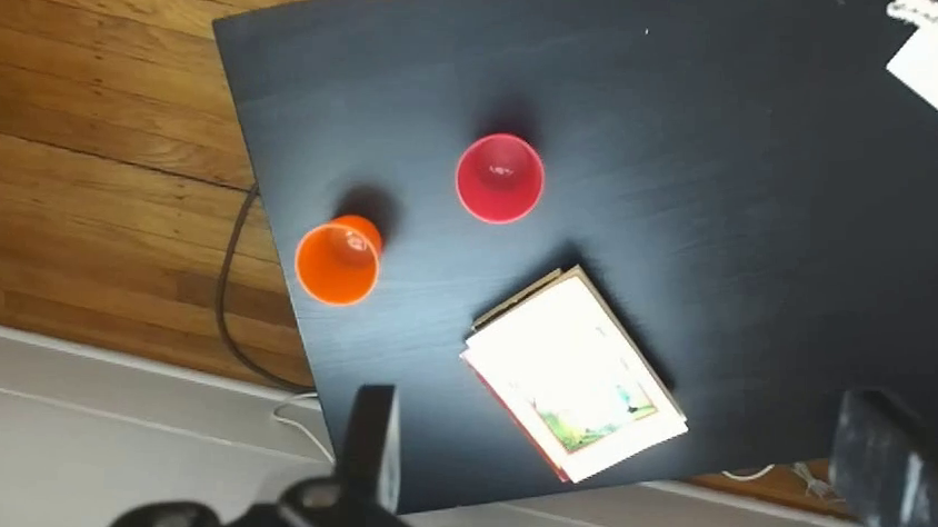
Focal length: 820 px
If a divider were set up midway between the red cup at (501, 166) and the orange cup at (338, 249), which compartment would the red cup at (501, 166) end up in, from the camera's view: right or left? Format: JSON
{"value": "right"}
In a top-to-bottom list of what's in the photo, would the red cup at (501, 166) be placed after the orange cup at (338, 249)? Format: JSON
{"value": "no"}
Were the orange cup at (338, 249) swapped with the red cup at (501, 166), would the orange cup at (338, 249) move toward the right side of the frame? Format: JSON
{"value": "yes"}
